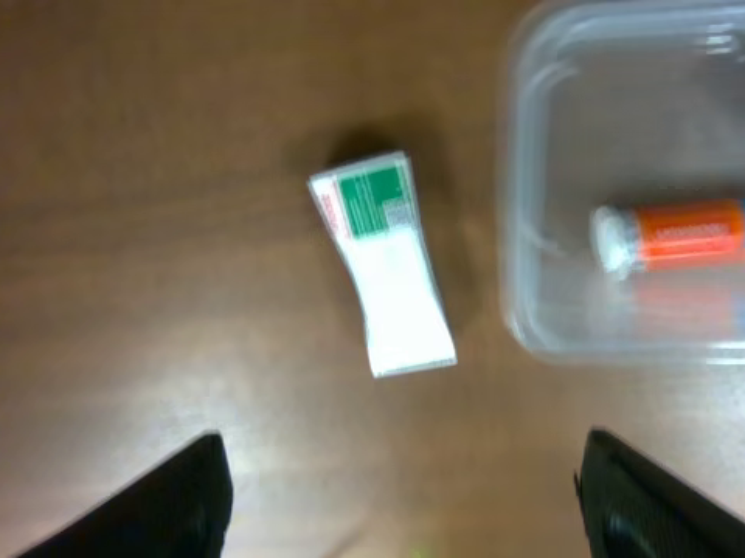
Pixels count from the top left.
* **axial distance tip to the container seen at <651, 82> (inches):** 8.1
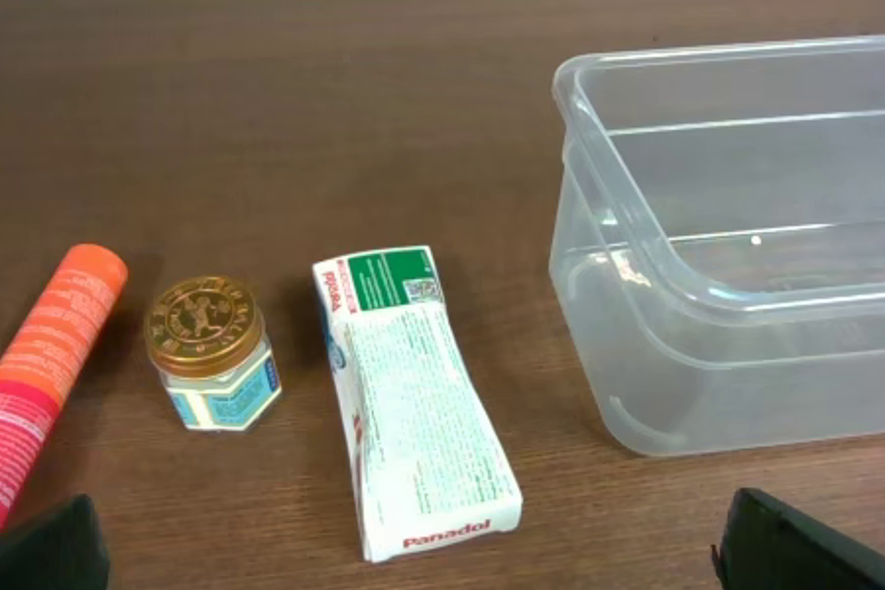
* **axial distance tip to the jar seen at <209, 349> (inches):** 4.6
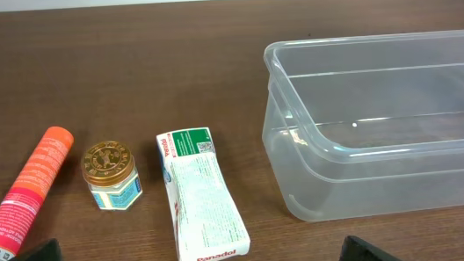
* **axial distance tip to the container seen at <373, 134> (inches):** 8.6
